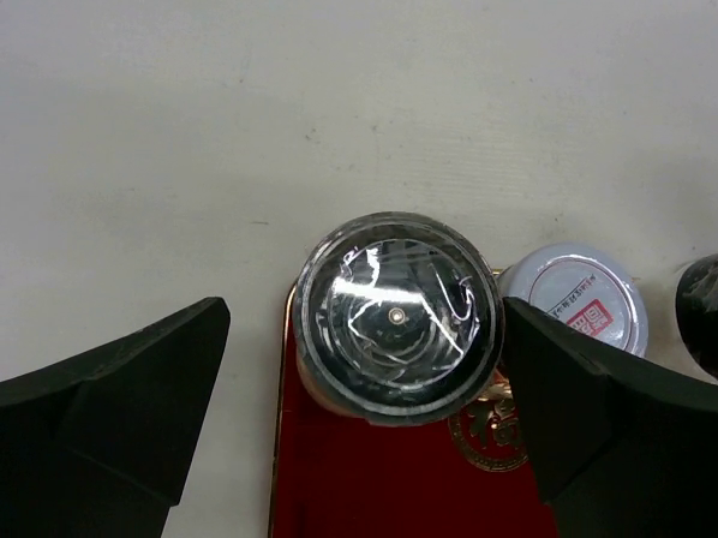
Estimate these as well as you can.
the gold emblem located at (486,429) offset from fingertips along pointing direction	8 mm.
the gold emblem located at (486,429) left-right relation to gripper	Right.
